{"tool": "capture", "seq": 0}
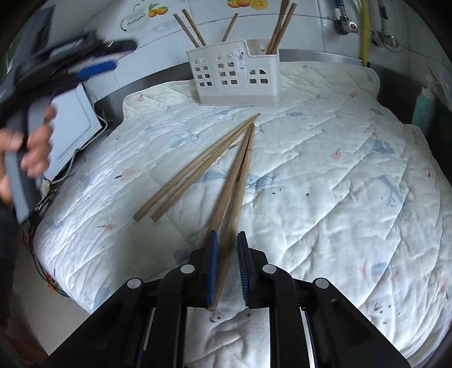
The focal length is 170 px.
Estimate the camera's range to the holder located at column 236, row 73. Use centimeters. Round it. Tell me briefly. Estimated at 28 centimetres.
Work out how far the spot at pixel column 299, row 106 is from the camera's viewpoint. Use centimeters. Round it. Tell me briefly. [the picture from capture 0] Depth: 29 centimetres.
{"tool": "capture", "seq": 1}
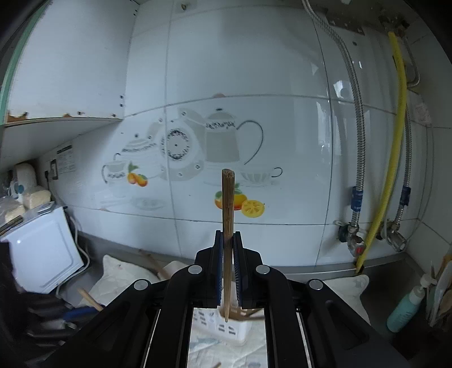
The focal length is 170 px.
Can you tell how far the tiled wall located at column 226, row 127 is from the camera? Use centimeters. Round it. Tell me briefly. Approximately 31 centimetres.
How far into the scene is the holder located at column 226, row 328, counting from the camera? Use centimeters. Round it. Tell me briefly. Looks like 25 centimetres.
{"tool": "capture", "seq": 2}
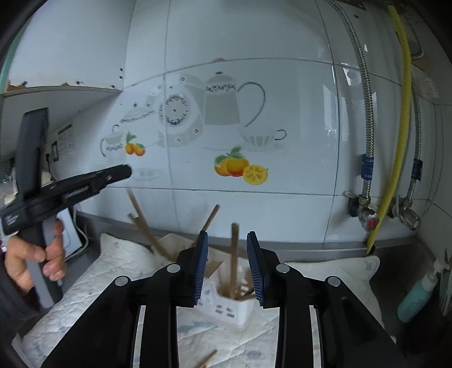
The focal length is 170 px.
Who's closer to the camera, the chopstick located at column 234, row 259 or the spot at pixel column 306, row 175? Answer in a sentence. The chopstick located at column 234, row 259 sits closer.
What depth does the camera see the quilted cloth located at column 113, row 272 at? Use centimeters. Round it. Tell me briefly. Approximately 39 centimetres.
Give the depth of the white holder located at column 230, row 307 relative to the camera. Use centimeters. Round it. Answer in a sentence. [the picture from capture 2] It's roughly 23 centimetres from the lens.
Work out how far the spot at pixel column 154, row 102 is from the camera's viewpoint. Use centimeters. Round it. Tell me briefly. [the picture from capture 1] Maybe 32 centimetres.
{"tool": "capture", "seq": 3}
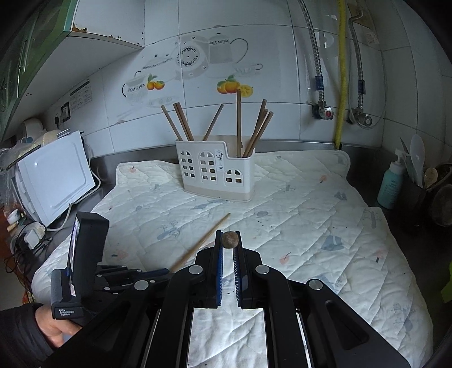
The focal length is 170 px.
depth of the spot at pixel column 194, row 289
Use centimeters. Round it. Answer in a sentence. Its depth is about 7 centimetres.
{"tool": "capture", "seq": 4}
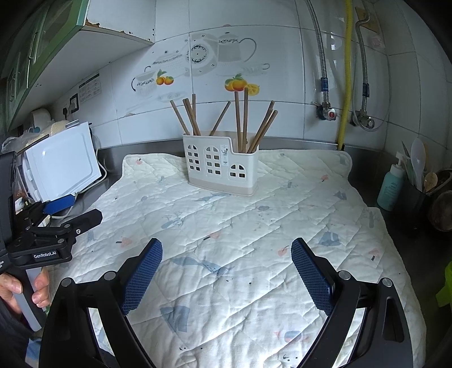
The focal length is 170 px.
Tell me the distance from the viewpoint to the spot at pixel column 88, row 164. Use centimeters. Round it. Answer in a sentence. The camera is 52 centimetres from the spot at pixel column 88, row 164.
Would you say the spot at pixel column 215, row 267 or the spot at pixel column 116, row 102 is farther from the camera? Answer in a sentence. The spot at pixel column 116, row 102 is further.
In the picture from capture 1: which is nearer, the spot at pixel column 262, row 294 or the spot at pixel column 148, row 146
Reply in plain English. The spot at pixel column 262, row 294, by the look of it.
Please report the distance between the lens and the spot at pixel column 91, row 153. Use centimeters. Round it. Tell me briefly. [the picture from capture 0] Roughly 45 centimetres.
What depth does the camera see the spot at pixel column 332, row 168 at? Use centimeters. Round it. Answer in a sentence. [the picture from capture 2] The camera is 27 centimetres from the spot at pixel column 332, row 168.
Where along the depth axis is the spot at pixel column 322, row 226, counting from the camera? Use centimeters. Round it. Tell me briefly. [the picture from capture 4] Around 30 centimetres.
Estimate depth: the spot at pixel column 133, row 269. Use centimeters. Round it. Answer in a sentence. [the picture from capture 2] The camera is 41 centimetres from the spot at pixel column 133, row 269.
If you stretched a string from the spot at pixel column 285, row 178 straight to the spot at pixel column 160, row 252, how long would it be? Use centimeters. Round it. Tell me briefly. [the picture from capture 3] Around 38 centimetres.
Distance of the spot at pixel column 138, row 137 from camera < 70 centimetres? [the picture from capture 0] Yes.
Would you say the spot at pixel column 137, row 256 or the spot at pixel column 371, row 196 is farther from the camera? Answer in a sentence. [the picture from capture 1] That's the spot at pixel column 137, row 256.
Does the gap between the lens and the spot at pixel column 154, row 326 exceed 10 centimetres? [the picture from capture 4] Yes.
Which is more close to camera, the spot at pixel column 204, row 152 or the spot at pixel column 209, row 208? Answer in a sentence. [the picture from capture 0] The nearer one is the spot at pixel column 209, row 208.
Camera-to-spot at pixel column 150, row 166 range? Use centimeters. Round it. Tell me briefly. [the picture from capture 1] Close to 36 centimetres.
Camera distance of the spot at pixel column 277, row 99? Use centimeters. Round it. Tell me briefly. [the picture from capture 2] Close to 26 centimetres.
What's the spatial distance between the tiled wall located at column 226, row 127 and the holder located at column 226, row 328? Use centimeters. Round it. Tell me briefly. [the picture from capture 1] Close to 38 centimetres.
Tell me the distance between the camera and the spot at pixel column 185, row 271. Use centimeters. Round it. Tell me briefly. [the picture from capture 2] Maybe 8 centimetres.
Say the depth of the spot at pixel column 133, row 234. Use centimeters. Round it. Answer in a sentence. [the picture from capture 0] It's about 16 centimetres away.
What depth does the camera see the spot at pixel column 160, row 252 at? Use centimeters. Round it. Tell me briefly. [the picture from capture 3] Roughly 28 centimetres from the viewpoint.
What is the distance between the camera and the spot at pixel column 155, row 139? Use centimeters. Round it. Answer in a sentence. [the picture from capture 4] It's 56 centimetres away.
